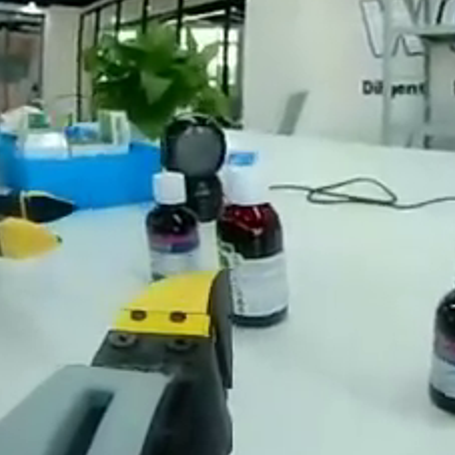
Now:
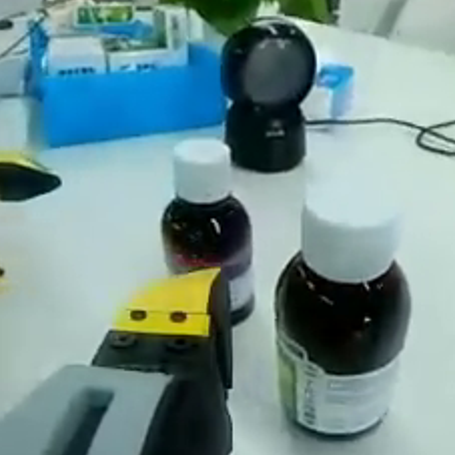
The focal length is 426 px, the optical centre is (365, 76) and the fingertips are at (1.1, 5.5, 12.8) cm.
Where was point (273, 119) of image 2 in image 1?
[199, 182]
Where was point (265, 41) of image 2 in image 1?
[188, 129]
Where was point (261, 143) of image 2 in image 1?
[193, 201]
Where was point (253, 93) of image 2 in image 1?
[183, 166]
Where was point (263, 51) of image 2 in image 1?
[188, 136]
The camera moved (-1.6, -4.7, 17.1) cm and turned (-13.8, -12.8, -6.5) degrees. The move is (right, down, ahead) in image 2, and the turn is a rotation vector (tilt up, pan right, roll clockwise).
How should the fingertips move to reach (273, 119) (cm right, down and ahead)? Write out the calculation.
Match in image 1: (199, 182)
Lens distortion: too large to triangulate
Depth ≈ 37.6 cm
Right of the camera ≈ -8.3 cm
Down from the camera ≈ 3.9 cm
Offset = (right, down, depth) - fingertips = (-8.3, 3.9, 37.6) - (1.1, 5.5, 12.8) = (-9.4, -1.6, 24.8) cm
Would closing now pinch that exact spot? no
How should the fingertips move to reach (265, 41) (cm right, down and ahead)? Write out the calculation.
Match in image 1: (188, 129)
Lens distortion: too large to triangulate
Depth ≈ 36.3 cm
Right of the camera ≈ -8.7 cm
Down from the camera ≈ -3.1 cm
Offset = (right, down, depth) - fingertips = (-8.7, -3.1, 36.3) - (1.1, 5.5, 12.8) = (-9.8, -8.6, 23.5) cm
Would closing now pinch that exact spot? no
